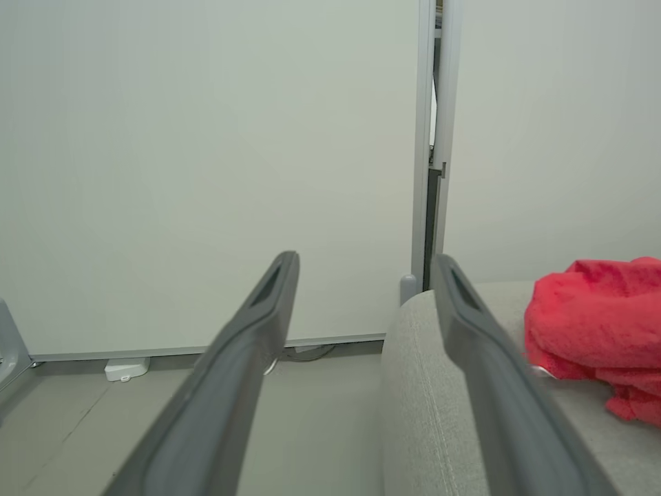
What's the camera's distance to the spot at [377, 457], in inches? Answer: 24.6
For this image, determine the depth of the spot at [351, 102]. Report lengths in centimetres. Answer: 65.2
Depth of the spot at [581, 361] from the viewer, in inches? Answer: 9.9
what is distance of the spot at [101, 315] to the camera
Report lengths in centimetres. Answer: 83.7
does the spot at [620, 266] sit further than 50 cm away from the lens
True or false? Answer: false
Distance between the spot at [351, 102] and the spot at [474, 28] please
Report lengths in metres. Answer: 0.266
